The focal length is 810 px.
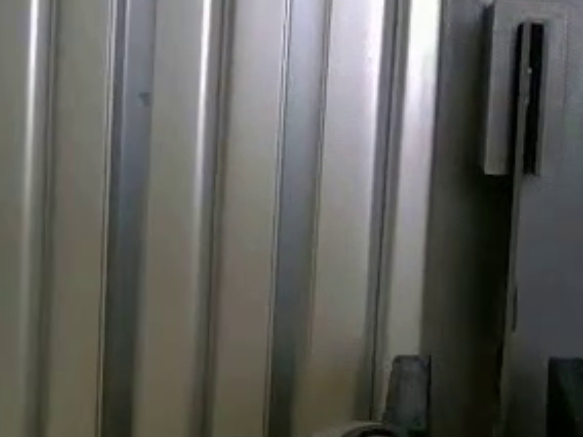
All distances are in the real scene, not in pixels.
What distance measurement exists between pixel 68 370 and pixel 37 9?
0.086 meters

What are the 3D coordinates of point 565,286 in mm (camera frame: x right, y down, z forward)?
(62, 16, 178)

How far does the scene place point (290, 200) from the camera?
19.4cm

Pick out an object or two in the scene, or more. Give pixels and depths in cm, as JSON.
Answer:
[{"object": "ribbed aluminium table", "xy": [79, 163], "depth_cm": 20.0}, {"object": "ram", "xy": [512, 306], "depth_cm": 16.9}]

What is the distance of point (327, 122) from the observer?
0.620 feet

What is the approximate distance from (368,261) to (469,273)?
0.079 feet

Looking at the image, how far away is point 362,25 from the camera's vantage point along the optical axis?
18.5cm

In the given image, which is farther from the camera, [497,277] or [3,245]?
[3,245]

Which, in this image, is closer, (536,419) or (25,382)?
(536,419)

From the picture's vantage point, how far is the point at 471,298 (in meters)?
0.185

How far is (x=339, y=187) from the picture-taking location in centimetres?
19.1

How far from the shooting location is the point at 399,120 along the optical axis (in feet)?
0.610

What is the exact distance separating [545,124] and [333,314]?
7.0 cm

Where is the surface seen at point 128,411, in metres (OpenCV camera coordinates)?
(-0.038, 0.046, 0.207)

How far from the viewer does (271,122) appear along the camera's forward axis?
0.191 meters

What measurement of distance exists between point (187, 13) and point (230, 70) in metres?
0.017

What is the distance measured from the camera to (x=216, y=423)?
0.664 feet
